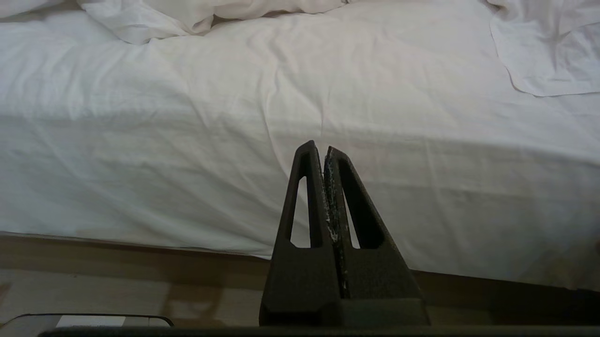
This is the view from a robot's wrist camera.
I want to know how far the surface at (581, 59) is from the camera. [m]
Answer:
Approx. 0.355m.
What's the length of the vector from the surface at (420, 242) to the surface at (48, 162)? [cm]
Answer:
Approx. 49.0cm.
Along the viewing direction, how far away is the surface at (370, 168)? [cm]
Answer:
Approx. 33.6cm.
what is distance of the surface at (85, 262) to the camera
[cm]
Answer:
Approx. 76.5cm.
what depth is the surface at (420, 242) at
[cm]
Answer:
Approx. 39.1cm.
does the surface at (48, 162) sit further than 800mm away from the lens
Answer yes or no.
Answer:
No.
